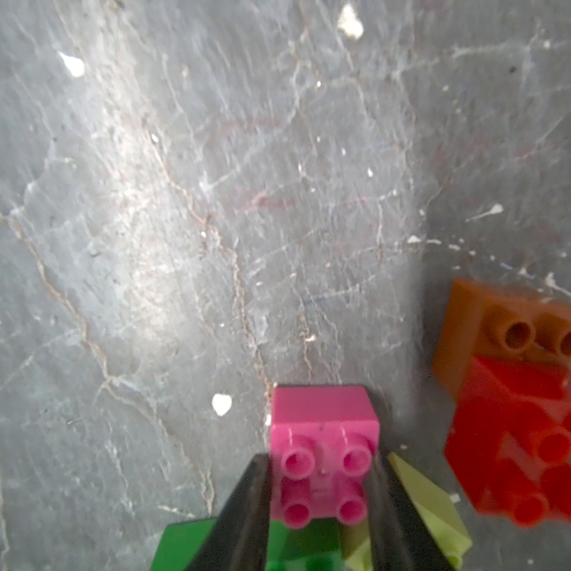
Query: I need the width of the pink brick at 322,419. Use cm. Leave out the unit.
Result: 2.9
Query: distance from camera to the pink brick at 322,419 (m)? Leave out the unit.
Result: 0.092
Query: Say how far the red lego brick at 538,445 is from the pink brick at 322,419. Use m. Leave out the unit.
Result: 0.053
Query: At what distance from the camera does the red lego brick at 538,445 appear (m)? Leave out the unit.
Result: 0.072
